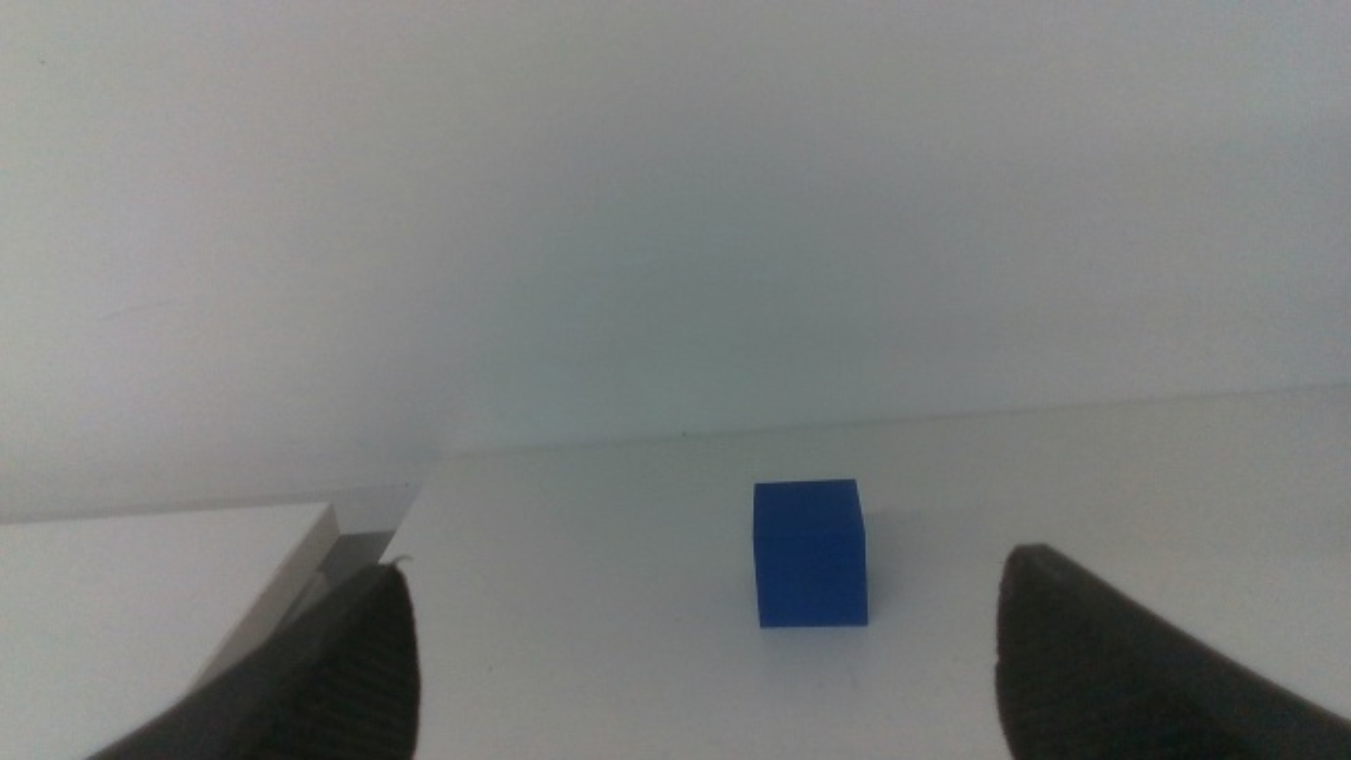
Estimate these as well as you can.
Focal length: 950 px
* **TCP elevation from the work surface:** 20.9cm
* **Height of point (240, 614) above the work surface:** 0.0cm
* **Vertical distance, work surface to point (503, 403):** 3.5cm
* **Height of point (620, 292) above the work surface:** 10.6cm
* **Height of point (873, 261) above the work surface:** 11.3cm
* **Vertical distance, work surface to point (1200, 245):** 10.5cm
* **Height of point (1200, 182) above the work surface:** 14.4cm
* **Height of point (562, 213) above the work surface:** 16.1cm
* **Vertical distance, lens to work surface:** 28.3cm
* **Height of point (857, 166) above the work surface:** 17.2cm
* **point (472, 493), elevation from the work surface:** 0.0cm
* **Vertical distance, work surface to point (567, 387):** 4.3cm
